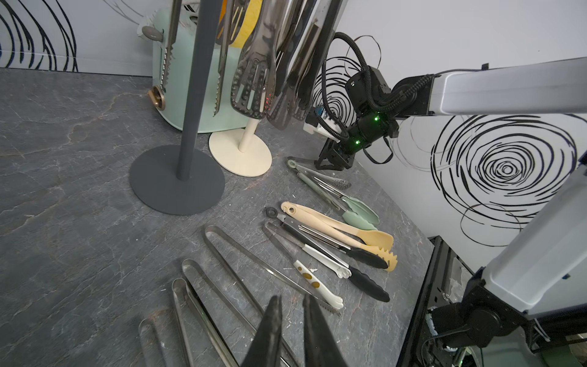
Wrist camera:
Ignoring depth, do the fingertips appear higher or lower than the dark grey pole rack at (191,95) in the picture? Lower.
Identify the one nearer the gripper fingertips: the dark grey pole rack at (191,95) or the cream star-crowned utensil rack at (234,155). The dark grey pole rack.
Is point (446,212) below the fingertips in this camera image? No.
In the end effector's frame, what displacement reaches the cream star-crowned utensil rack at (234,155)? Left: 4.7 inches; down: 2.1 inches; forward: 13.8 inches.
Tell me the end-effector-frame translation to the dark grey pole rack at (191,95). Left: 4.7 inches; up: 2.7 inches; forward: 8.0 inches.
